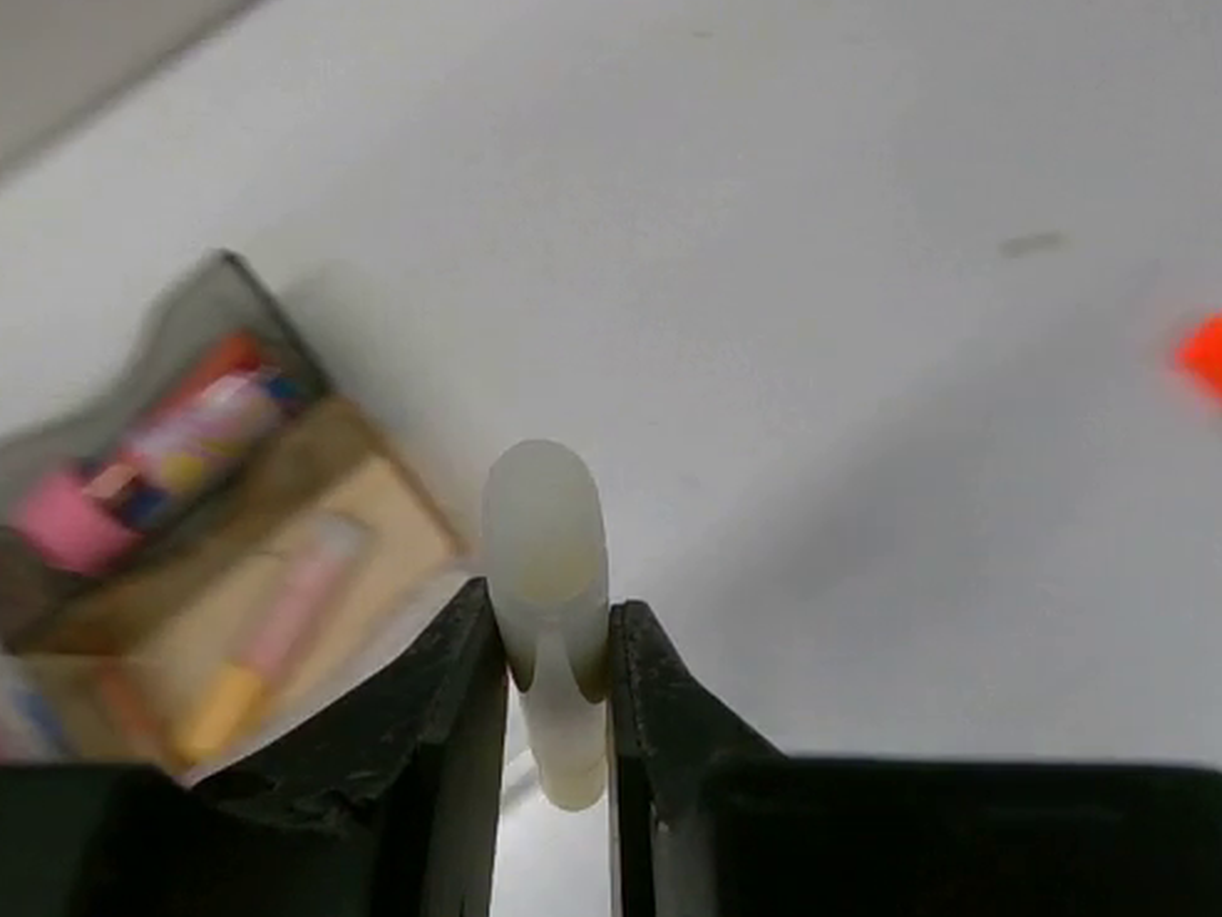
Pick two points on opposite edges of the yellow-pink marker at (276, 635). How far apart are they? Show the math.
Actual span ≈ 11.8 cm
Edges: (194, 762), (352, 521)
Span in pixels = √((352 − 194)² + (762 − 521)²) = 288 px
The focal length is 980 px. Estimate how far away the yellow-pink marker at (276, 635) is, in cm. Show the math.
Distance from the camera = focal length × actual span / span in pixels = 980 × 11.8 / 288 = 40.2 cm
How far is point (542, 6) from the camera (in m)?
0.452
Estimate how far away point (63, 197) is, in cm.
46.7
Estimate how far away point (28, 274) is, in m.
0.463
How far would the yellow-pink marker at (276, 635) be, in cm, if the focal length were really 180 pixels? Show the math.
Distance from the camera = focal length × actual span / span in pixels = 180 × 11.8 / 288 = 7.4 cm
